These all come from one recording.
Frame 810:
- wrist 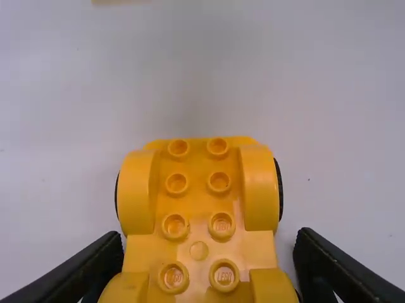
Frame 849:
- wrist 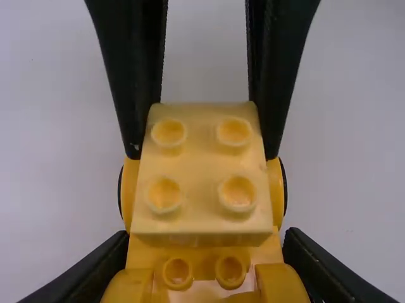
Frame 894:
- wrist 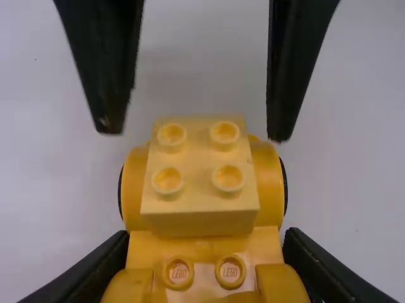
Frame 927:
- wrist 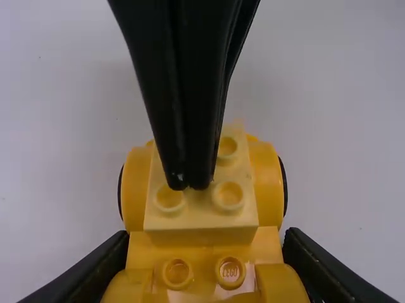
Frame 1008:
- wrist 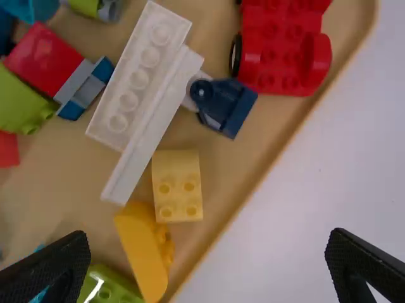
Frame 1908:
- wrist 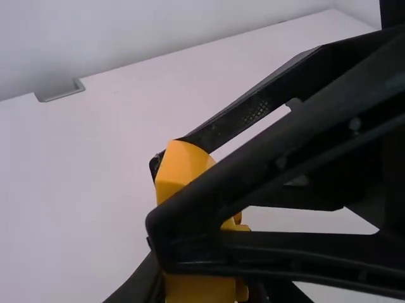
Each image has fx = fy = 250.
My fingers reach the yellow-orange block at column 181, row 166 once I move 1 cm to the left, 4 cm up and 0 cm back.
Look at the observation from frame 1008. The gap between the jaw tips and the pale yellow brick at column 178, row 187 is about 7 cm.
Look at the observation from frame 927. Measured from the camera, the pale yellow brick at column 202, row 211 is 7 cm away.
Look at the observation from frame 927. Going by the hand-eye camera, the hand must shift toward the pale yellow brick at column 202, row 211 up.
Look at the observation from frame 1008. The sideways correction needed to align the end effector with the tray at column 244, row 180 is 3 cm to the right.
